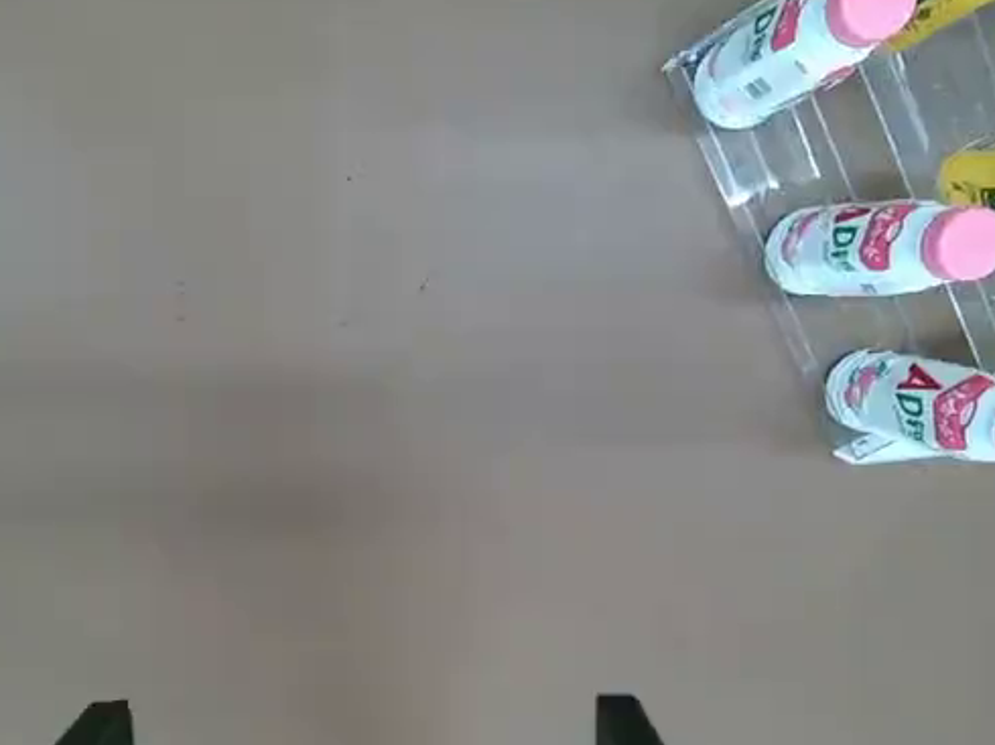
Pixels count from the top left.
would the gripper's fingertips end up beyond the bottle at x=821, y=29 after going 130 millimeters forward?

No.

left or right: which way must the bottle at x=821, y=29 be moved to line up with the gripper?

Left.

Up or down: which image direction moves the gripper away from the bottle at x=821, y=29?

Down.

